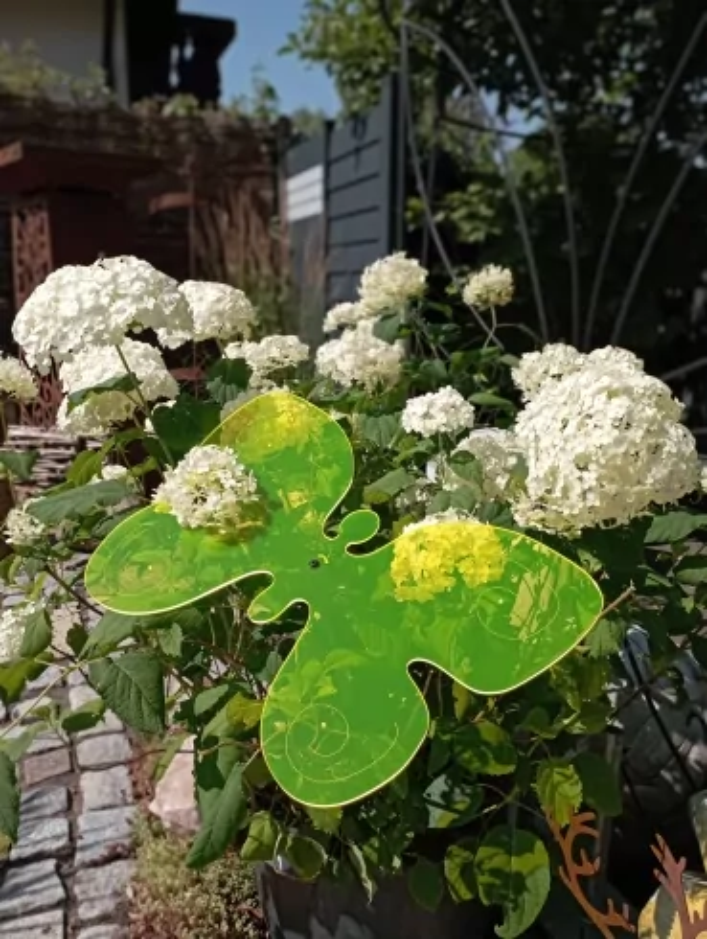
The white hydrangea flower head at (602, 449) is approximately 14 centimeters in width.
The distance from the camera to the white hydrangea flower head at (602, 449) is 130 centimeters.
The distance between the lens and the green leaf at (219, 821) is 142 centimeters.
